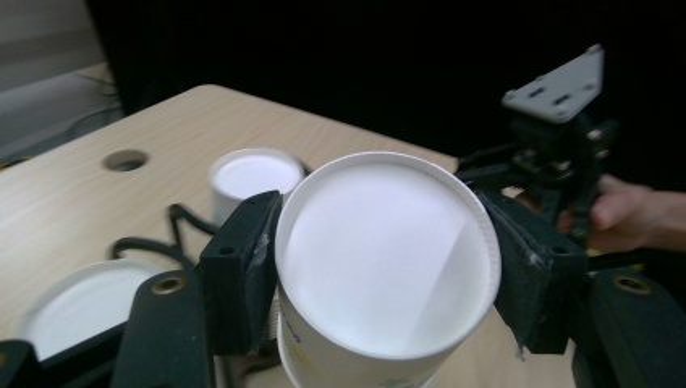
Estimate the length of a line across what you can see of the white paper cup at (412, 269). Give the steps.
Real size ≈ 4.9 cm
Edge pixels: (277, 269), (499, 269)
Size in the image = 499 - 277 = 222 px
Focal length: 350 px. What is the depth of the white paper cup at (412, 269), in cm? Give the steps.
Depth = focal length · real size / size in the image = 350 · 4.9 / 222 = 7.7 cm
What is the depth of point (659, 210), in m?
0.272
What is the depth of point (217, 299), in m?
0.070
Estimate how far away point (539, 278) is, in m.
0.069
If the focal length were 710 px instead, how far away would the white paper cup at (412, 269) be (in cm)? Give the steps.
Depth = focal length · real size / size in the image = 710 · 4.9 / 222 = 15.7 cm
